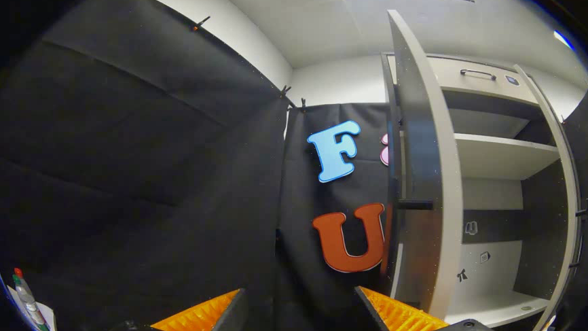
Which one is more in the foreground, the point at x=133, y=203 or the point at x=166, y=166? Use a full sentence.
Of the two, the point at x=133, y=203 and the point at x=166, y=166, the one nearest the camera is the point at x=133, y=203.
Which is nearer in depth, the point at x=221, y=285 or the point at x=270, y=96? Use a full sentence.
The nearer to the camera, of the point at x=221, y=285 and the point at x=270, y=96, is the point at x=221, y=285.
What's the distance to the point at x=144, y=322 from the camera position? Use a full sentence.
The depth of the point at x=144, y=322 is 339 millimetres.
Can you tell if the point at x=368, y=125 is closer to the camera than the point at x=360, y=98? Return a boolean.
True
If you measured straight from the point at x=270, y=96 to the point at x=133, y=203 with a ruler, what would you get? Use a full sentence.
The distance of the point at x=270, y=96 from the point at x=133, y=203 is about 809 millimetres.
